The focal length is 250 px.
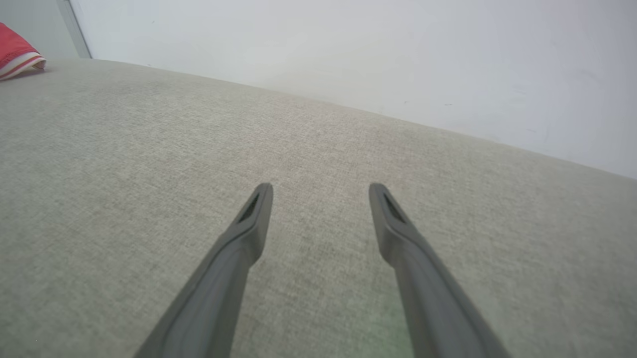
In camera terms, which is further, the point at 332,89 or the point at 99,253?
the point at 332,89

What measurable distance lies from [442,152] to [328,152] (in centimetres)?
10.3

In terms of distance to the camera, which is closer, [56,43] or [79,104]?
[79,104]

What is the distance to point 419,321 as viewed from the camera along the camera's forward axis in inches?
2.43

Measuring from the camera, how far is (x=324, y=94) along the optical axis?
1.636 feet

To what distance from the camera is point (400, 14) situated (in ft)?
1.248

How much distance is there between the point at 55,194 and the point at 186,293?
140mm

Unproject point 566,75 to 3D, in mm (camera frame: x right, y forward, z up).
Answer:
(365, 340, 148)

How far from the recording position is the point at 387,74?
1.427 feet

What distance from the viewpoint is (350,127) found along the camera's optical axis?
0.238 m

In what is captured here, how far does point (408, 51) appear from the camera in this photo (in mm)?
404

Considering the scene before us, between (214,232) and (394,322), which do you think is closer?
(394,322)

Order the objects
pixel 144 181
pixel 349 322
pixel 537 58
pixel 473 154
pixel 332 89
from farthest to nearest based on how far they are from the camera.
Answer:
pixel 332 89
pixel 537 58
pixel 473 154
pixel 144 181
pixel 349 322

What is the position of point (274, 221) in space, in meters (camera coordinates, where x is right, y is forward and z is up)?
(-0.023, 0.128, -0.024)

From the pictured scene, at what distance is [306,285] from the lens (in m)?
0.102

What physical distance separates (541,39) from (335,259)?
1.463 feet

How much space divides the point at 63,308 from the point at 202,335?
0.270 ft

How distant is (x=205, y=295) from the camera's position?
0.200 feet

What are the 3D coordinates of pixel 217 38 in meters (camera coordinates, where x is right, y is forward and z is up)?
(-0.221, 0.529, 0.306)

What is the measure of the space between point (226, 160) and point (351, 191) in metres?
0.089

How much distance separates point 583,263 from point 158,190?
240 mm

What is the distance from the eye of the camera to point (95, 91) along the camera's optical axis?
267 millimetres

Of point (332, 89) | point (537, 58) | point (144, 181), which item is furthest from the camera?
point (332, 89)
